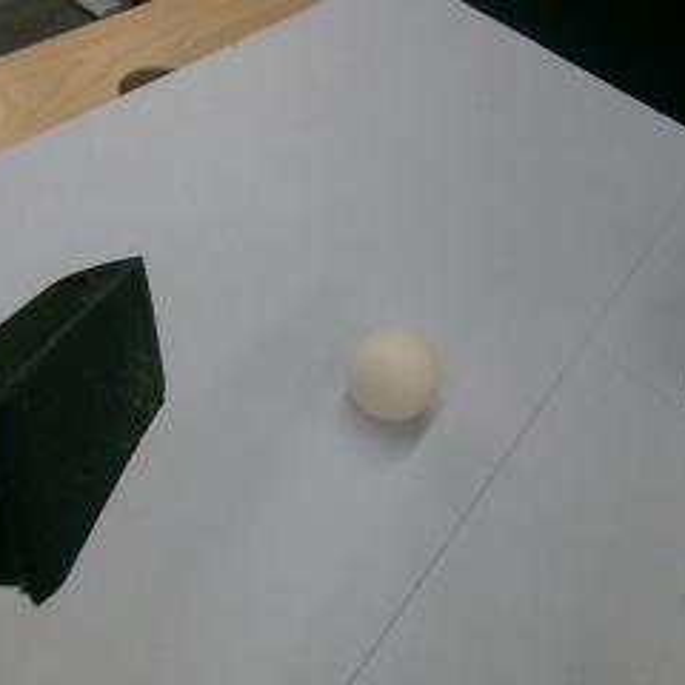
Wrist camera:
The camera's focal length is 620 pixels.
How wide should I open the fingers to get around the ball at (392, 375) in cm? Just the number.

3.7

